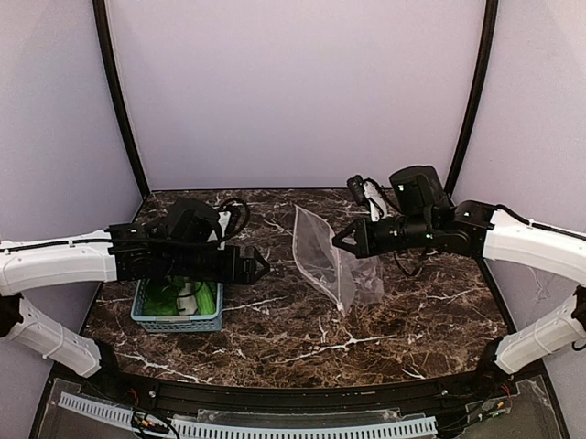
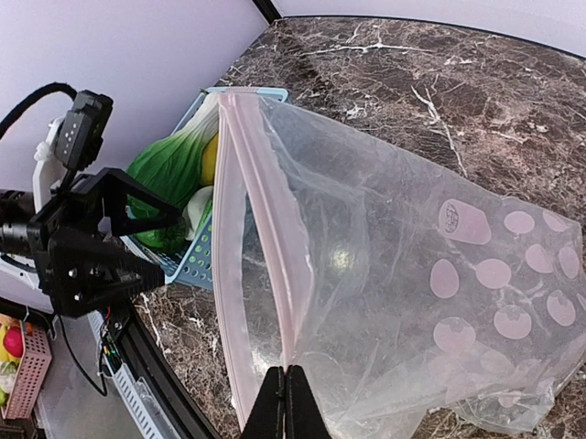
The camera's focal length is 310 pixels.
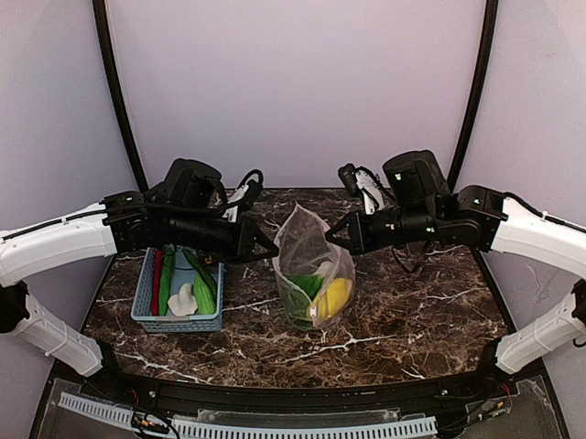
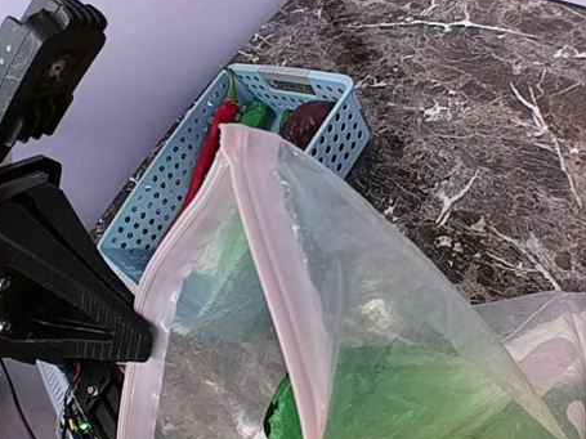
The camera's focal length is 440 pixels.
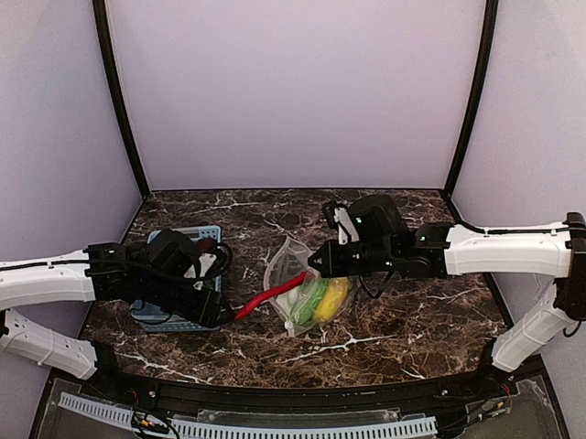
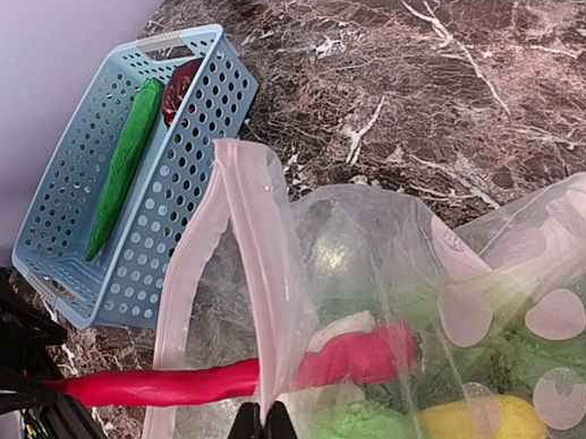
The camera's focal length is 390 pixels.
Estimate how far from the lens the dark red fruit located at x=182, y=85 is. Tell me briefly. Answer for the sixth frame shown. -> Approximately 0.331 m.
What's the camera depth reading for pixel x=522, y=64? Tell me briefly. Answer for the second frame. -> Roughly 0.321 m.
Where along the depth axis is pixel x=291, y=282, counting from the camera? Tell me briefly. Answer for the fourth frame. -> 0.104 m or so.
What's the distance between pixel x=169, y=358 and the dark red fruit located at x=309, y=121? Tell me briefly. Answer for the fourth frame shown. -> Just about 0.325 m.
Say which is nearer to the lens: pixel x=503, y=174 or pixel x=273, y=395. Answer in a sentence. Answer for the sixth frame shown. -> Pixel x=273, y=395 is nearer.
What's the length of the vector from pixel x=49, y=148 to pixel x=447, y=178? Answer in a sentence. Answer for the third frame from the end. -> My estimate is 0.566 m.
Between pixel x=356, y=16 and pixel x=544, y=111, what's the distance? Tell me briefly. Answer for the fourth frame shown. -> About 0.339 m, straight-line.
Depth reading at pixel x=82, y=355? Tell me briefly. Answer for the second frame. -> About 0.520 m from the camera.
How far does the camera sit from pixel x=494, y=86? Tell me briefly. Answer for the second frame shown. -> Depth: 0.333 m.
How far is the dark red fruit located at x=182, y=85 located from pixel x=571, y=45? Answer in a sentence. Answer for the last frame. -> That's roughly 0.349 m.
